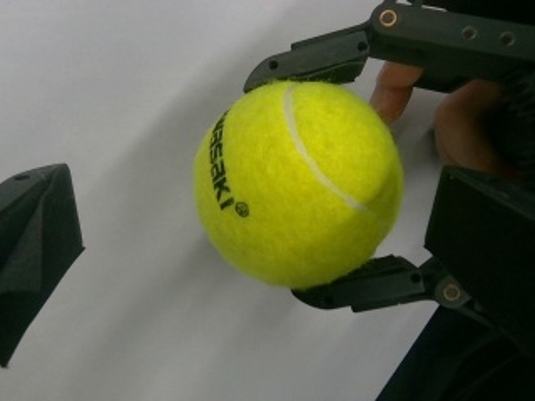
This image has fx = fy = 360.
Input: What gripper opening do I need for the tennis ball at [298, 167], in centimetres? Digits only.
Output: 6.1
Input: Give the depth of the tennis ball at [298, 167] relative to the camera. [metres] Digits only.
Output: 0.093
